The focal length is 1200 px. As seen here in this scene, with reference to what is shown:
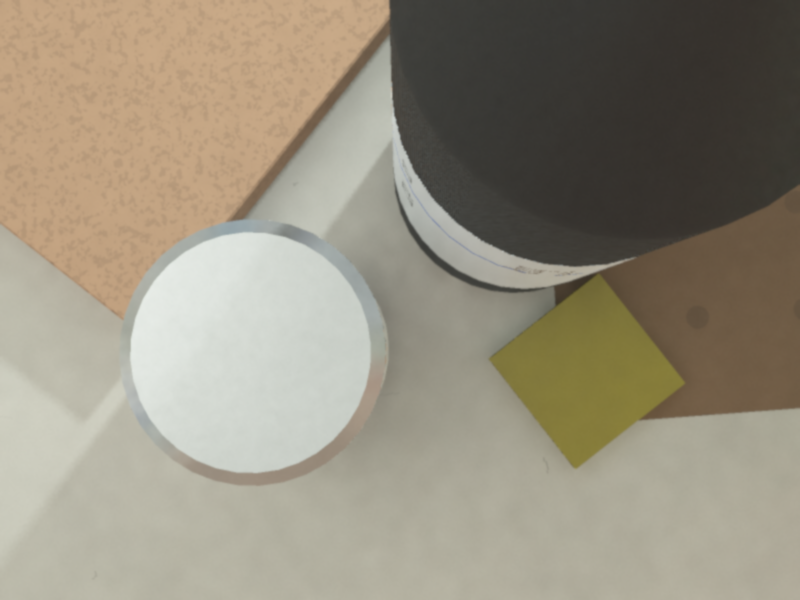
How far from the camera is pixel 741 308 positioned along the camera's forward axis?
1.443 ft

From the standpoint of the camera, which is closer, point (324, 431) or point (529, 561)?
point (324, 431)

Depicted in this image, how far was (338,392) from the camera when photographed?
1.080 feet

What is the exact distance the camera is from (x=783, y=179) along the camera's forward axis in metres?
0.203

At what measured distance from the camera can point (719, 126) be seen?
182mm

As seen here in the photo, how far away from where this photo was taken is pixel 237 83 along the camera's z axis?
16.56 inches

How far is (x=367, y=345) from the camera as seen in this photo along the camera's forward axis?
33.0cm

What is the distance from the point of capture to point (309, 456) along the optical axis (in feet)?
1.078

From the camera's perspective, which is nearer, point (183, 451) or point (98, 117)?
point (183, 451)

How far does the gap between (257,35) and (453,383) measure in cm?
14.3

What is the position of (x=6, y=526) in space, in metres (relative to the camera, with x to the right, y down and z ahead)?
(-0.143, 0.082, 0.437)

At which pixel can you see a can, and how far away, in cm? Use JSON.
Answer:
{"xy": [253, 352], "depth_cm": 33.0}

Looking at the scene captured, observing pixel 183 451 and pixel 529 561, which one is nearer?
pixel 183 451

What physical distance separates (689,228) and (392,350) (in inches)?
9.51

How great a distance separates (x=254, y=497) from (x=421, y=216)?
14.5cm

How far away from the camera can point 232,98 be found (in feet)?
1.379

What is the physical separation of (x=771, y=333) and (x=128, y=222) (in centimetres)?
23.5

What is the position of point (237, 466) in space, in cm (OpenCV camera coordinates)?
(-4.4, 4.6, 32.8)
